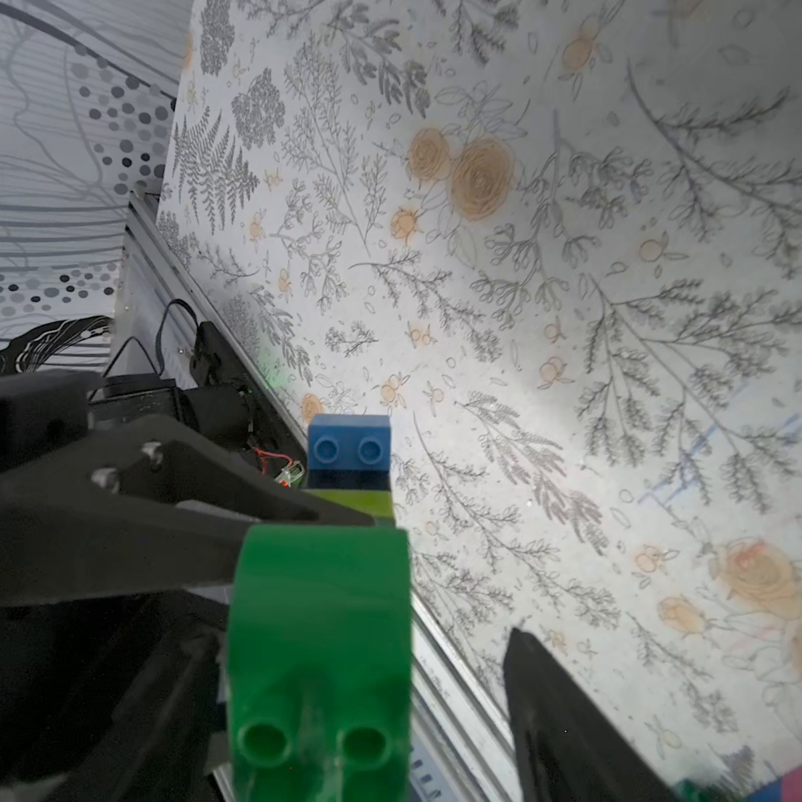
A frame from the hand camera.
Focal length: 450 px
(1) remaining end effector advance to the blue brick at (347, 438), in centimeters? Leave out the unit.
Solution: 6.9
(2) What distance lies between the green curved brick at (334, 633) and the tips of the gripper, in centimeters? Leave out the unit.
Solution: 3.1
